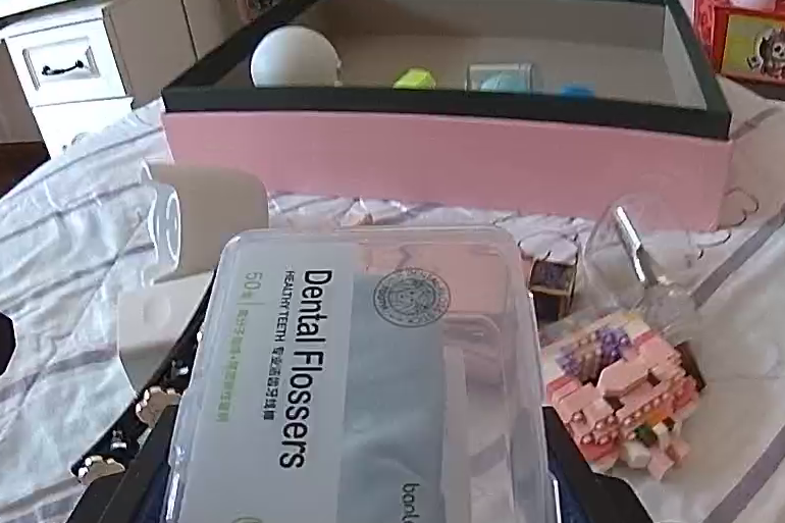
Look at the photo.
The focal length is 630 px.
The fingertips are 5.6 cm off the tabletop.
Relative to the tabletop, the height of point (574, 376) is 1.7 cm.
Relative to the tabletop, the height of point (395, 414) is 8.5 cm.
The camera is 16.5 cm above the tabletop.
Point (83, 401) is 0.0 cm above the tabletop.
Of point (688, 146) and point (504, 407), point (688, 146) is lower.
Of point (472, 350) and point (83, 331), point (472, 350) is higher.
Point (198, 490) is 8.6 cm above the tabletop.
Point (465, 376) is 8.5 cm above the tabletop.
